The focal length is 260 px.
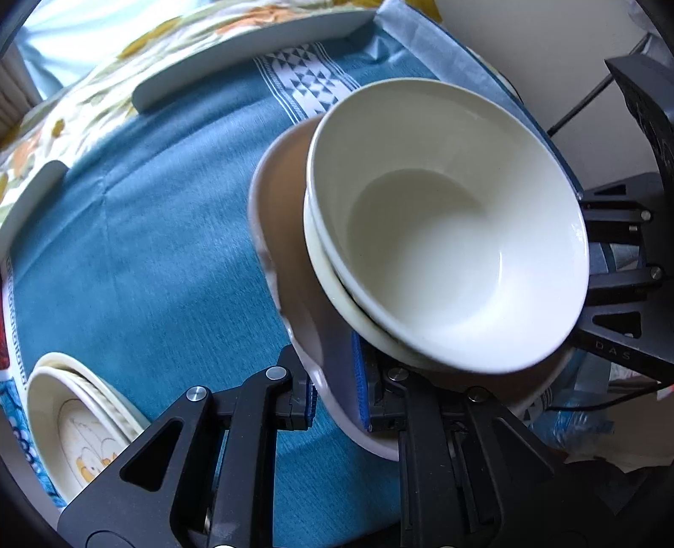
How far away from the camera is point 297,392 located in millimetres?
76

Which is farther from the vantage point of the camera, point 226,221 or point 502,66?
point 502,66

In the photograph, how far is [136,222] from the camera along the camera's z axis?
14.2 cm

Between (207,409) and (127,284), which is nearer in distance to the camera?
(207,409)

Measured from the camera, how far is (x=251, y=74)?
170mm

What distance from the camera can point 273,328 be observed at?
136 mm

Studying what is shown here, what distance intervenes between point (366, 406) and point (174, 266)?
0.441 ft

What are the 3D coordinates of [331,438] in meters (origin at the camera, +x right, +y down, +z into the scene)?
(-0.003, 0.092, 0.124)

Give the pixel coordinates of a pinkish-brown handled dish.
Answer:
(286, 236)

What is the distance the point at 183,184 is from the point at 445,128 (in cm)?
16.7

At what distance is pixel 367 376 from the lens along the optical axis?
0.265 feet

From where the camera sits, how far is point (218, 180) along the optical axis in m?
0.152

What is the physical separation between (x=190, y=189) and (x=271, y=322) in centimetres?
10.5

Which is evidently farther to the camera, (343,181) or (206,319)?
(206,319)

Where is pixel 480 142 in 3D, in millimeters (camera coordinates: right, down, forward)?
(76, -68, 110)

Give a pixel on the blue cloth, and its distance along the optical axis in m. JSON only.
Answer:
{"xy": [146, 253], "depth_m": 0.138}

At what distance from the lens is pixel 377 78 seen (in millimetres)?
177

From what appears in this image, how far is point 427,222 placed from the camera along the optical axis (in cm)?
12.8

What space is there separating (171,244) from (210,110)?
4.53 inches
